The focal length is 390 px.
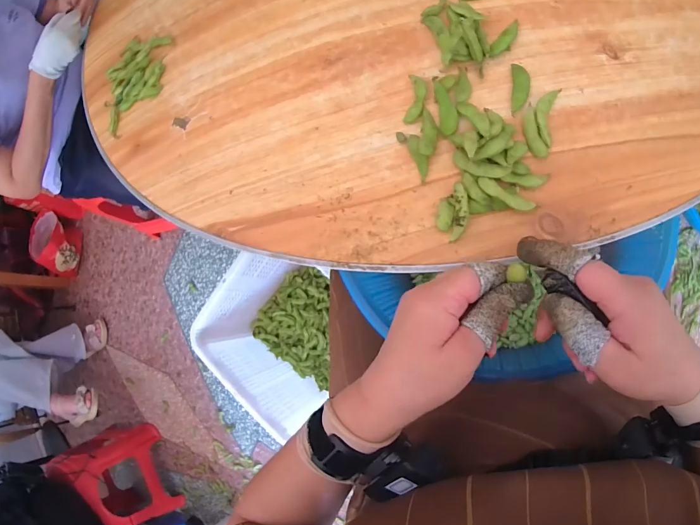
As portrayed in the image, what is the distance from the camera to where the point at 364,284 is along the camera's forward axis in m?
0.439

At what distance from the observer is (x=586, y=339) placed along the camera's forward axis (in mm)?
189

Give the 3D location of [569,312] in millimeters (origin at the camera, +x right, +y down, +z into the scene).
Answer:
(129, 31, 203)

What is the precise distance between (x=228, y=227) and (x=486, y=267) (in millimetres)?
225

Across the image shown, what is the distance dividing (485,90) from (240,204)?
0.231m

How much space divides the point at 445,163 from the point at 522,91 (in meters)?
0.087

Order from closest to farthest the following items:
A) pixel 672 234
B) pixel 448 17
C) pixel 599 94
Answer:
pixel 599 94 < pixel 448 17 < pixel 672 234

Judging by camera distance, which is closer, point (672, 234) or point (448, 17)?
point (448, 17)

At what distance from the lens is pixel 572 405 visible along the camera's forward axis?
290 mm

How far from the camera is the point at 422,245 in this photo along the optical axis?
0.290 m

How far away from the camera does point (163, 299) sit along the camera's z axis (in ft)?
4.287

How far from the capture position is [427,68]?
0.296 m

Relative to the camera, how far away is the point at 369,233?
30.1 centimetres

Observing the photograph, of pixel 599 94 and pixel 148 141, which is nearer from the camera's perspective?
pixel 599 94

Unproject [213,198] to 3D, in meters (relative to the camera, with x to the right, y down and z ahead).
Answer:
(-0.129, -0.057, 0.345)

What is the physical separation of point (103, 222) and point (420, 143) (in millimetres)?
1596

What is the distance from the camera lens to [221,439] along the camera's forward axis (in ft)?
4.032

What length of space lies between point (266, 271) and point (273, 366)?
26.4cm

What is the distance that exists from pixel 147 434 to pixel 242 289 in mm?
937

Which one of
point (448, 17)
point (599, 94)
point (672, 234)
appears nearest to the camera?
point (599, 94)

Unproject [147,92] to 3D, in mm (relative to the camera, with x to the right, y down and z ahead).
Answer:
(-248, -191, 383)

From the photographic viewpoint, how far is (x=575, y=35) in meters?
0.260
